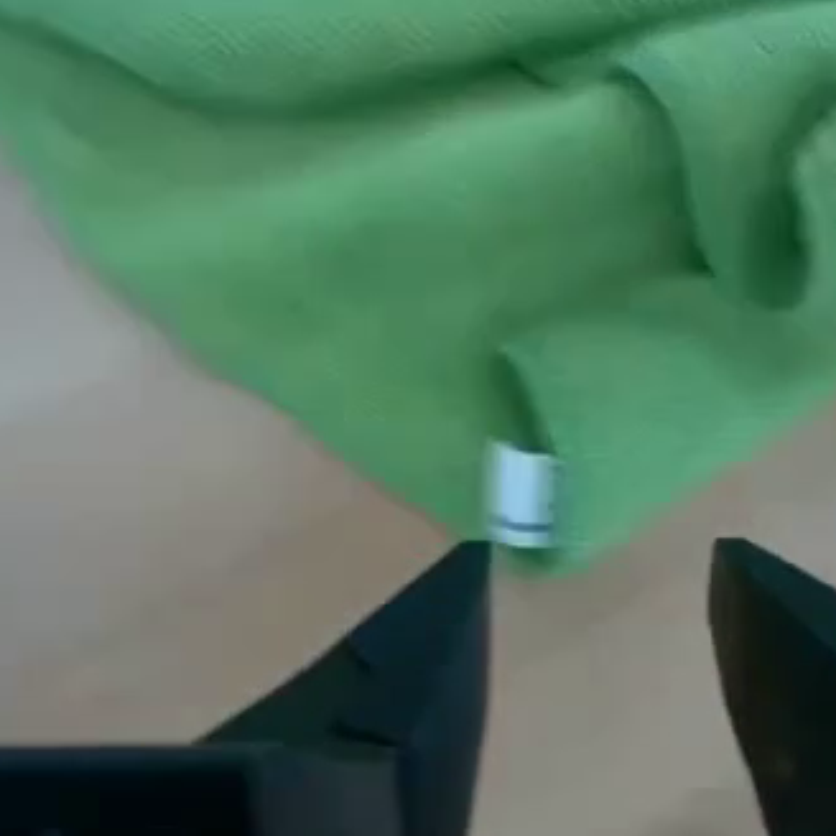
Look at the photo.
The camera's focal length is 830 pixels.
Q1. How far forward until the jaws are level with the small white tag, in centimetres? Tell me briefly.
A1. 5.5 cm from the fingertips.

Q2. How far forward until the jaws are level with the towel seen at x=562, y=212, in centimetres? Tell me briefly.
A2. 7.3 cm from the fingertips.

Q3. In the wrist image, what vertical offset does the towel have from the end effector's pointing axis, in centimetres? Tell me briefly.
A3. The towel is 4.2 cm up.

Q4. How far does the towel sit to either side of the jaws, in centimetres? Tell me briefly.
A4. About 0.1 cm to the left.

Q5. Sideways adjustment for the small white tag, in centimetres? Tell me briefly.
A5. Something like 0.9 cm to the left.

